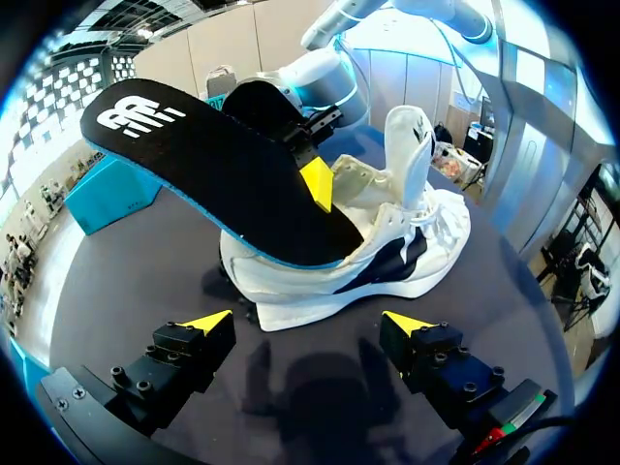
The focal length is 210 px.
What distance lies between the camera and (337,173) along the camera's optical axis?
16.5 cm

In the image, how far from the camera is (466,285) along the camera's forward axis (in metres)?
0.190

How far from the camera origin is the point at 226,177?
0.280ft

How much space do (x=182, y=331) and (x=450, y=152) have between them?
96.74 inches

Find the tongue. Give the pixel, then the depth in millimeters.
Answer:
[410,145], 136 millimeters

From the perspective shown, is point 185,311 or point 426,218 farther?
point 185,311

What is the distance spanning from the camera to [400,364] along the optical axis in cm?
7.6

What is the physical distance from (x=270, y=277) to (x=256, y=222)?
0.053 m

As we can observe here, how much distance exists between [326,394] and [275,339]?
7.2 cm

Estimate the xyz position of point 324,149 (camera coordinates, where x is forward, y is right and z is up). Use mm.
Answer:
(448, 37, 205)

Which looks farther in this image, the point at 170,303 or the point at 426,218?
the point at 170,303

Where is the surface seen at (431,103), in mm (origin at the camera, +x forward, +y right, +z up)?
(1814, 1551, 1689)

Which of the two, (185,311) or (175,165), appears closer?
(175,165)

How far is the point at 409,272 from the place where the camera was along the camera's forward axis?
0.170 metres

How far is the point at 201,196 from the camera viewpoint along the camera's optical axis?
2.90 inches

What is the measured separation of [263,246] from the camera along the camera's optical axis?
3.81 inches

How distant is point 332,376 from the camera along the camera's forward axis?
0.488ft

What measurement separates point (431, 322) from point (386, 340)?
0.369 feet
